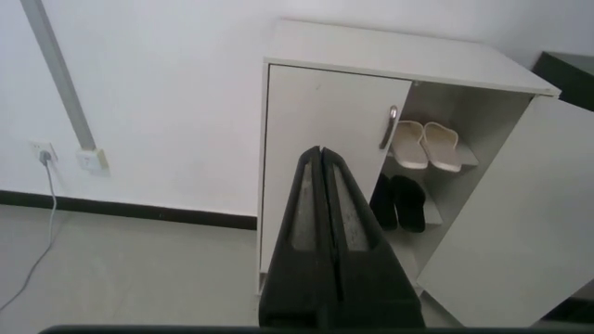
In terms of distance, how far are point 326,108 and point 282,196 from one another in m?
0.23

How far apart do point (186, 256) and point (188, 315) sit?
205 millimetres

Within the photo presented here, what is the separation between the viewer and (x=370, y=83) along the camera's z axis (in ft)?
1.67

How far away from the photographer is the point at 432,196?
2.905ft

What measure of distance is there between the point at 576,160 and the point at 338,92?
42.9 cm

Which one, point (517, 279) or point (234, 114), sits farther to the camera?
point (234, 114)

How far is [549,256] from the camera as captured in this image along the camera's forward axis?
61.0 centimetres

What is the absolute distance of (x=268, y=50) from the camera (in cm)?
49.9

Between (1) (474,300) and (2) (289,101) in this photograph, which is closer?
(2) (289,101)

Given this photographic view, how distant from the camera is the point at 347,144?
58.2cm

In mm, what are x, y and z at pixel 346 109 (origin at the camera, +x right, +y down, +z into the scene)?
(91, -107, 537)

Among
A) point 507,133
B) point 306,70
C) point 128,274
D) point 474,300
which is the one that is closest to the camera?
point 306,70

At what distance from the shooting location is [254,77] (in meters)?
0.79

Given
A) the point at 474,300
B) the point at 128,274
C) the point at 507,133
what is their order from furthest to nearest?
the point at 128,274, the point at 474,300, the point at 507,133

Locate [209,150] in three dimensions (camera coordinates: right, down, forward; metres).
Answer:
(-0.265, -0.060, 0.938)

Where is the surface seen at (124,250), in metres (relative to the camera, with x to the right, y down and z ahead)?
(-0.582, 0.273, 1.034)

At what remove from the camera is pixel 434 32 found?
710 mm

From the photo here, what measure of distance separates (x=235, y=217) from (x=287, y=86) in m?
0.71

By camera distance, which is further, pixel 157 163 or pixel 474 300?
pixel 157 163

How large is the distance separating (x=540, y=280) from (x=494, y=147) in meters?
0.30

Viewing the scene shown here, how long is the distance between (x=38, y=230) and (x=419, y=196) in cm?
127.1

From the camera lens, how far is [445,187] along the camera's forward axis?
826mm

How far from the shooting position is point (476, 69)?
0.55m
